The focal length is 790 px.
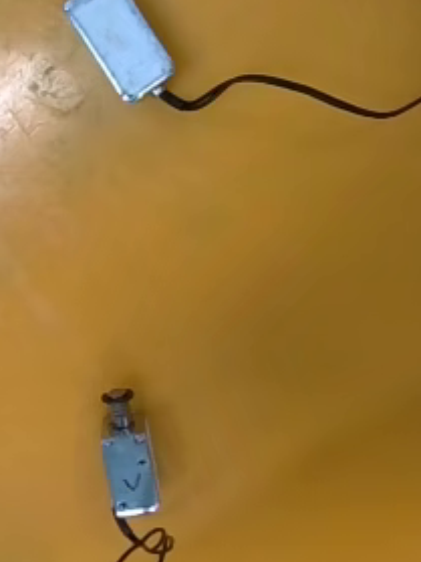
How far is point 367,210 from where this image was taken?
166 mm

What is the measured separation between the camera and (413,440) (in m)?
0.183

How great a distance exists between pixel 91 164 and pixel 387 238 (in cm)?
6.3

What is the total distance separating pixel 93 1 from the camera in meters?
0.140

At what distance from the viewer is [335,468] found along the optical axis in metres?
0.184

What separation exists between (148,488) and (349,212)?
0.238 ft

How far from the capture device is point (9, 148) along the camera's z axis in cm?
15.7

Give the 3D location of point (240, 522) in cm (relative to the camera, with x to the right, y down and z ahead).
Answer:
(0.7, 5.8, 18.7)

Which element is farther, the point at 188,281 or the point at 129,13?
the point at 188,281

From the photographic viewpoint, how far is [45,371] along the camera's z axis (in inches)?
6.75

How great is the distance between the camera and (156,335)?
0.560ft

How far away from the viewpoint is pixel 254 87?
6.19 inches

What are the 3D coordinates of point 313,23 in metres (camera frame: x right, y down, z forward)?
(0.019, -0.048, 0.154)

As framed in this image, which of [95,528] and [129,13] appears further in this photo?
[95,528]

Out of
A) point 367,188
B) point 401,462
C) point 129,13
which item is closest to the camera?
point 129,13

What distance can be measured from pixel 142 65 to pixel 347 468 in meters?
0.102

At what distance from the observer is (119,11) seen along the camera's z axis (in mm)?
141

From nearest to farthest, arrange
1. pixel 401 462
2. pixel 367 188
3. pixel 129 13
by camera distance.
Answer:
pixel 129 13 → pixel 367 188 → pixel 401 462

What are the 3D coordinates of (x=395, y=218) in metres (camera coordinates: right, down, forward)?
(0.038, -0.013, 0.167)

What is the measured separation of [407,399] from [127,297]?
0.067 meters

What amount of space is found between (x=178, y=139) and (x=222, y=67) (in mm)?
16

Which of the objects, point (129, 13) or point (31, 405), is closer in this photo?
point (129, 13)

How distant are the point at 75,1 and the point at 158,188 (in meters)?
0.039
